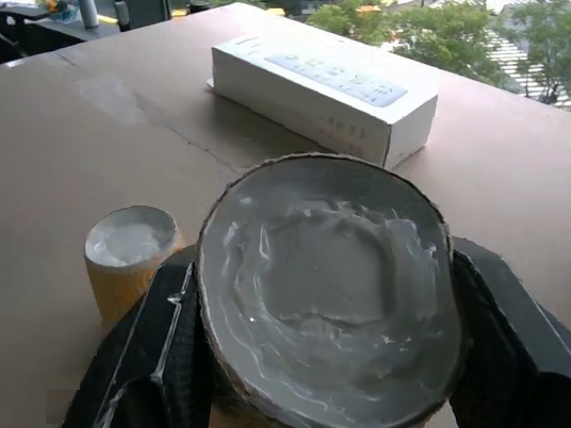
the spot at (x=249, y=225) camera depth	9 cm
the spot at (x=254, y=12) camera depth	77 cm
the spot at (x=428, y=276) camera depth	8 cm
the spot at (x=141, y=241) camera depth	25 cm
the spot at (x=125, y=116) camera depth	50 cm
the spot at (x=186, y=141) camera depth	47 cm
